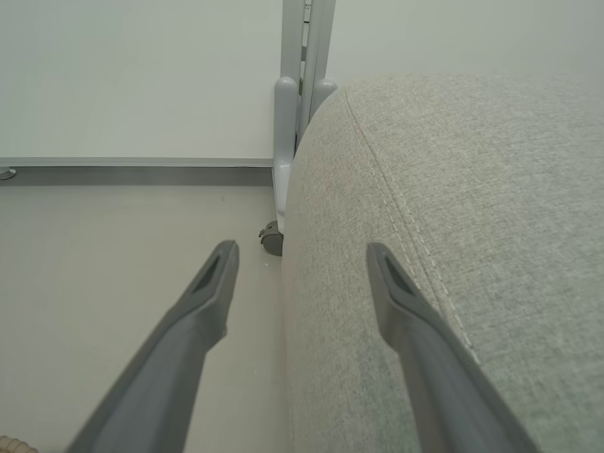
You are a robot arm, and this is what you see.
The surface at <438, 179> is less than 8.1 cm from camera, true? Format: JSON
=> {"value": false}
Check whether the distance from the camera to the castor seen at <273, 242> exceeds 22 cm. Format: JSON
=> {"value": true}
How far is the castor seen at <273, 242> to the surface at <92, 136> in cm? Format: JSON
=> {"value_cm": 39.1}
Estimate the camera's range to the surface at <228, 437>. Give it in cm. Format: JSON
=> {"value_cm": 35.8}
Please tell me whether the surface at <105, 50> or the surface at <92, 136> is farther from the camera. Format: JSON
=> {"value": "surface at <92, 136>"}
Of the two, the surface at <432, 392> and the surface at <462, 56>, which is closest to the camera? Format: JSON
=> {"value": "surface at <432, 392>"}
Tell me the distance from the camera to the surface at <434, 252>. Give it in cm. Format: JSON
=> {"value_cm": 13.7}
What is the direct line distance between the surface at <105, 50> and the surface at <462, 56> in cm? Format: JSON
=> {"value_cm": 58.9}
